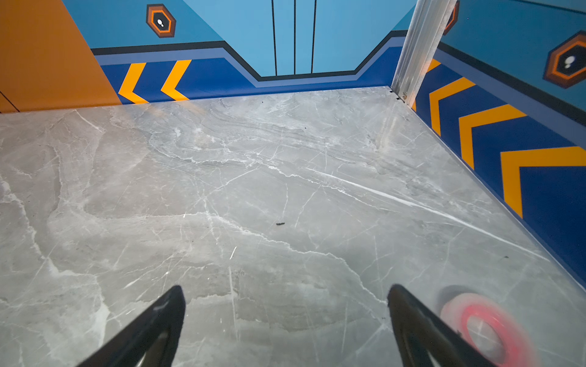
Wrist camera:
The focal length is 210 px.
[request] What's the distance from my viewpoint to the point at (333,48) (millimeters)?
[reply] 393
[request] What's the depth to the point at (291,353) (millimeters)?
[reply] 140
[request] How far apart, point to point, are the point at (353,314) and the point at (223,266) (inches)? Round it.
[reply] 4
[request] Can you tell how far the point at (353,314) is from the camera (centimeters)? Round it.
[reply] 15
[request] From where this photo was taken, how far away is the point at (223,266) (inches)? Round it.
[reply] 7
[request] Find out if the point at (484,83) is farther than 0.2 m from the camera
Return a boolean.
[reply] true
